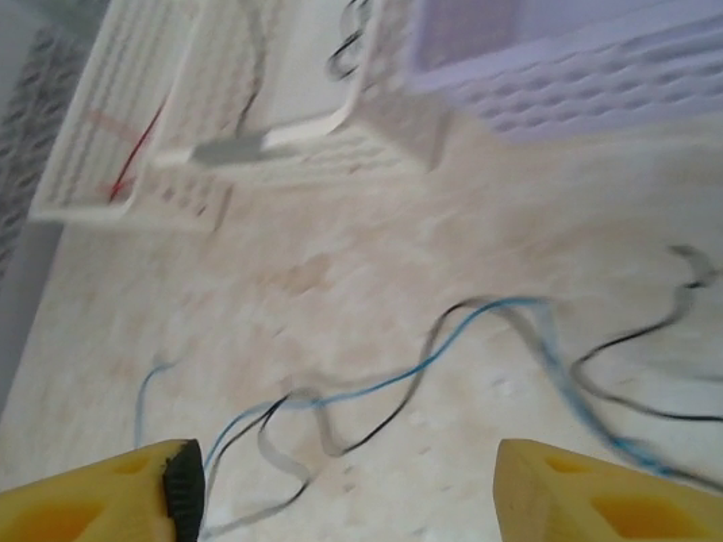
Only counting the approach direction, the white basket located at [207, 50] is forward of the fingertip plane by 15 in.
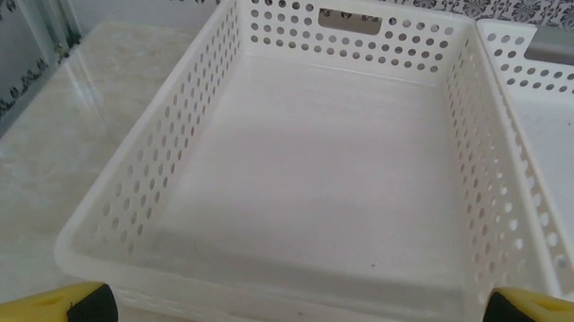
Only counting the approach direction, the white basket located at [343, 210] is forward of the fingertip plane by 7 in.
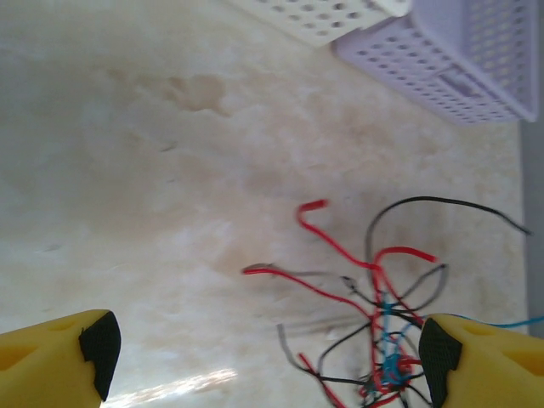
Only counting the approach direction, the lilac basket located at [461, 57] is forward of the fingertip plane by 9 in.
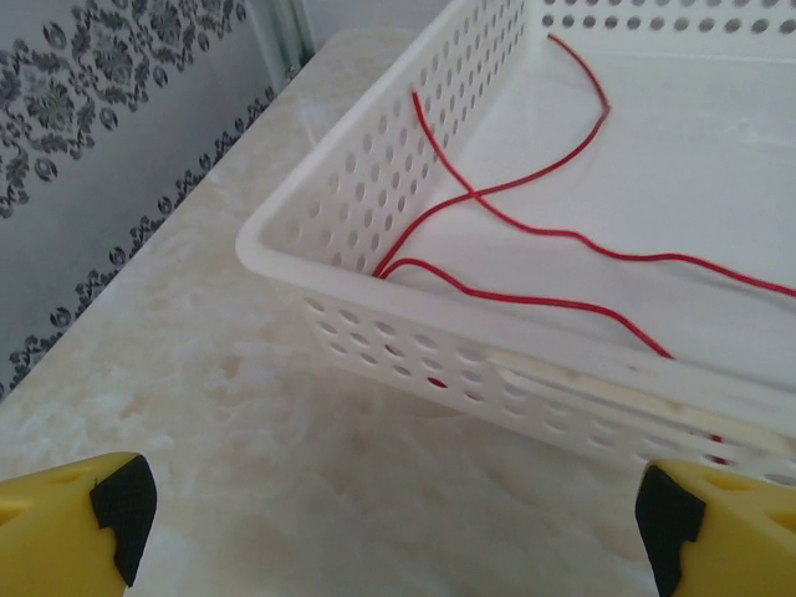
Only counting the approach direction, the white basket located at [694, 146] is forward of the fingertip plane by 9 in.
